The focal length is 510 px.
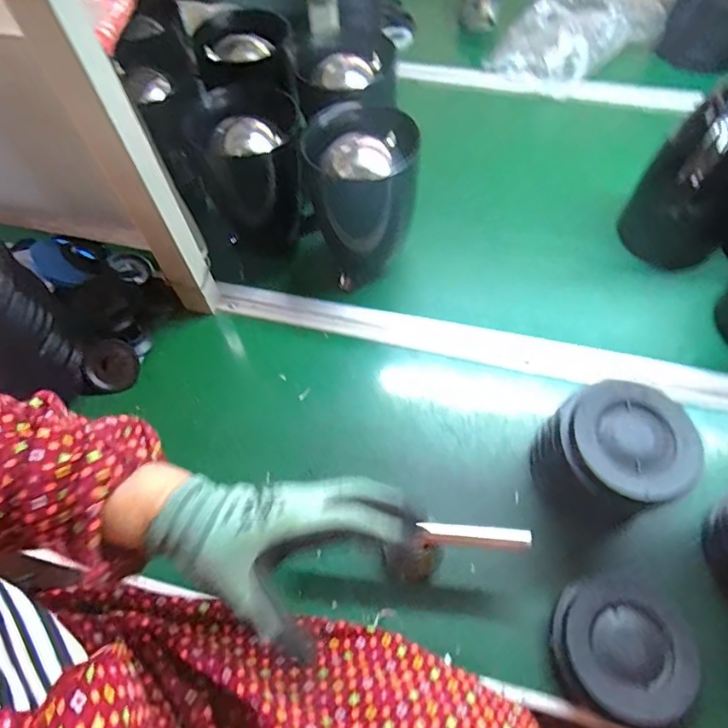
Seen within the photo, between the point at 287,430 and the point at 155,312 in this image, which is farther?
the point at 155,312

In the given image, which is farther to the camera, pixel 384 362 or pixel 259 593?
pixel 384 362

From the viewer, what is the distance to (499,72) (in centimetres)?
89.0

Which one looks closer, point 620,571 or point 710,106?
point 620,571

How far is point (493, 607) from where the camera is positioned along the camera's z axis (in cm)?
48.3

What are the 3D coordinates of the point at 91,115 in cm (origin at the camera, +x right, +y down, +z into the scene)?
(-26.0, -23.7, 48.5)

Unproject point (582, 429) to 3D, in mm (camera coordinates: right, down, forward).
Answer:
(200, 60, 465)

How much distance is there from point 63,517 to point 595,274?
67.8 cm

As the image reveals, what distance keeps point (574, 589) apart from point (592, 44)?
870mm

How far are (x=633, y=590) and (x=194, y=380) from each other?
50.9 centimetres

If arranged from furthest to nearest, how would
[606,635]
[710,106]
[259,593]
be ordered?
[710,106]
[606,635]
[259,593]

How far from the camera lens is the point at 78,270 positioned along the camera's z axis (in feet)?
2.189

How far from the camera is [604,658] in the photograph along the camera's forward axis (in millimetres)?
435

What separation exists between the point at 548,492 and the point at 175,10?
81.4 centimetres

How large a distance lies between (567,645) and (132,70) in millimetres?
790

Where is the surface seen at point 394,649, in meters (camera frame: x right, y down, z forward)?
(0.025, 0.235, 0.419)

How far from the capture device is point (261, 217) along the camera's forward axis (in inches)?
27.34

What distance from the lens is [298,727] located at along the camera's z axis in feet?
1.069

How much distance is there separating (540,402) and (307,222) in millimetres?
385

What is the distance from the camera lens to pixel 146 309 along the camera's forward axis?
2.175 feet

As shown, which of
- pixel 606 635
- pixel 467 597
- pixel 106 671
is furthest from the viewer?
pixel 467 597

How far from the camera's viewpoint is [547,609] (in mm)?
472

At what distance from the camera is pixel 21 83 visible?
1.516 feet
